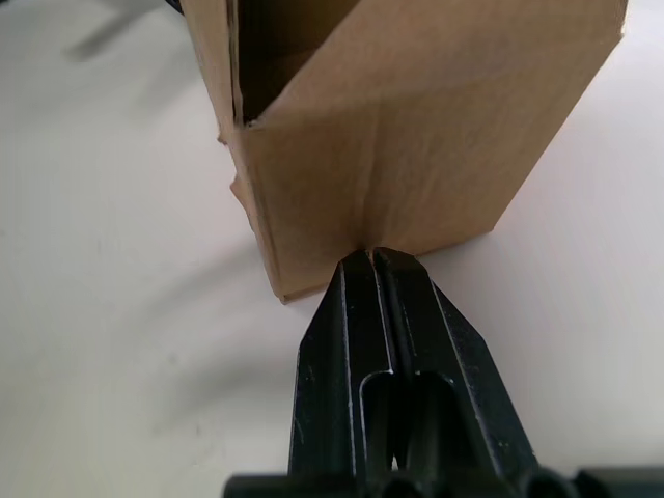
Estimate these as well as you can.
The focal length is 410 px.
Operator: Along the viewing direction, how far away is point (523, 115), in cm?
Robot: Roughly 7.4 centimetres.
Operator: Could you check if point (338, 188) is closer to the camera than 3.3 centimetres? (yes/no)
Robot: No.
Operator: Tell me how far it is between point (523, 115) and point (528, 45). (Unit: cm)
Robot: Roughly 1.5 centimetres.
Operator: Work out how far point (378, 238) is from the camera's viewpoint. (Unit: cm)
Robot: Roughly 9.4 centimetres.
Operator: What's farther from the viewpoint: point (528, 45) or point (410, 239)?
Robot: Point (410, 239).
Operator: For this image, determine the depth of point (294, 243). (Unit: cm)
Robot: Roughly 8.3 centimetres.
